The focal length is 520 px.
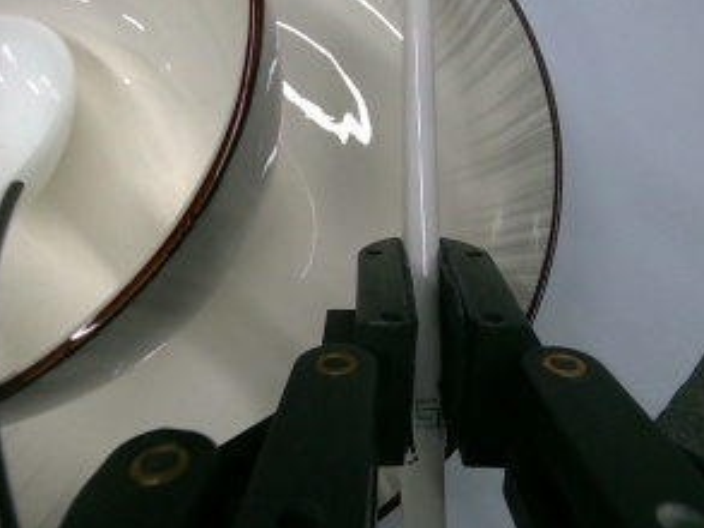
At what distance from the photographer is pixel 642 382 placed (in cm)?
13.3

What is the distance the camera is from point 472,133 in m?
0.128

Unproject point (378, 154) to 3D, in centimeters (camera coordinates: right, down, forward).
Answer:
(0.7, -2.9, 13.9)

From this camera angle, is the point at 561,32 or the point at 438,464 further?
the point at 561,32

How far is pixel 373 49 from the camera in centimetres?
14.2

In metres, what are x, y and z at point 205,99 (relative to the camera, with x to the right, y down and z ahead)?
(-0.040, -0.045, 0.145)

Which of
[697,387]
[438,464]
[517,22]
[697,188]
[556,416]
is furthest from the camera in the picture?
[697,387]

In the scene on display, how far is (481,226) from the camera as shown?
0.368 ft

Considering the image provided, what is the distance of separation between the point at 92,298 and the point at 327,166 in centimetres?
7.0

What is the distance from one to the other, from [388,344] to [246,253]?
0.072 m

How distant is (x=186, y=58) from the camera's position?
0.144m

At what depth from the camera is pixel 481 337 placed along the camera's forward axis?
0.076m

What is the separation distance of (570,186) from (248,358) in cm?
10.0

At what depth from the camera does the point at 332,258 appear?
13.7 cm

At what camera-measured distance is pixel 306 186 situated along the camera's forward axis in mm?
141

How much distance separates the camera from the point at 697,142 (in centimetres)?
14.6

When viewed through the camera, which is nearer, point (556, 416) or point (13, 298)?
point (556, 416)

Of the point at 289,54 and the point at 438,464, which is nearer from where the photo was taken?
the point at 438,464

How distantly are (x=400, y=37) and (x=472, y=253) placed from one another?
71mm

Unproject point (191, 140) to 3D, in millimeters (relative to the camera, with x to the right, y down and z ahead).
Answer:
(-44, -34, 144)

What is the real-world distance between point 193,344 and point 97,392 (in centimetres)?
2.5

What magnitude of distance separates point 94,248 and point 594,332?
134 millimetres

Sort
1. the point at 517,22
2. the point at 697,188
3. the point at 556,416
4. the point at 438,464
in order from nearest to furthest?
1. the point at 556,416
2. the point at 438,464
3. the point at 517,22
4. the point at 697,188
